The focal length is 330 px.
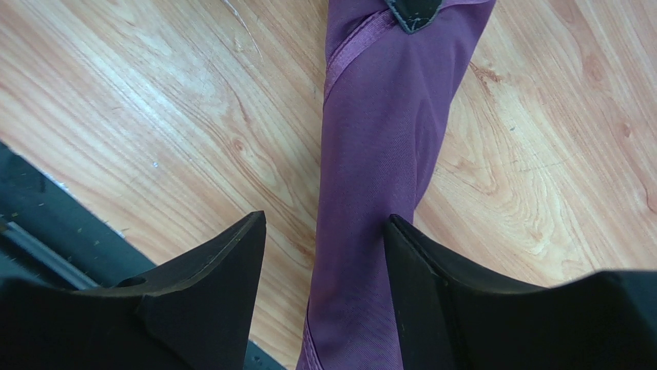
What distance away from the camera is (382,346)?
156 millimetres

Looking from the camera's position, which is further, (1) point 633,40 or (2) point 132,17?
(1) point 633,40

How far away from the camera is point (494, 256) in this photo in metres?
0.212

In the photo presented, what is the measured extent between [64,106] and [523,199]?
0.843ft

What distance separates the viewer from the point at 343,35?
148mm

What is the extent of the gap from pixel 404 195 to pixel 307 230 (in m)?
0.060

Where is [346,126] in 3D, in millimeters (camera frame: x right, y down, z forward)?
(10, -26, 147)

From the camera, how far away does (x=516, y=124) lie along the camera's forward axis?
19.8 centimetres

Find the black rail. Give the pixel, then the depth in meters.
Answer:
(38,208), 0.172 meters

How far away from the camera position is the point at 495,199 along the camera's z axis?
205 millimetres

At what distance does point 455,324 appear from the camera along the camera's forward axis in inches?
2.59

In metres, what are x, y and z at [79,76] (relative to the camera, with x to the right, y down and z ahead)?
(-0.112, -0.049, 0.150)

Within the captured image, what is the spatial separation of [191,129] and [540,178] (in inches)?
8.26

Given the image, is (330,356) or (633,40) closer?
(330,356)

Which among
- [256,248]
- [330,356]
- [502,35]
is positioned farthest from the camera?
[502,35]

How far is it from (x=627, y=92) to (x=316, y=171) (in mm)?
208

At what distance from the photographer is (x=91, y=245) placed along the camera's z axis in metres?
0.180

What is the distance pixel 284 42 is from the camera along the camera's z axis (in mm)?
165
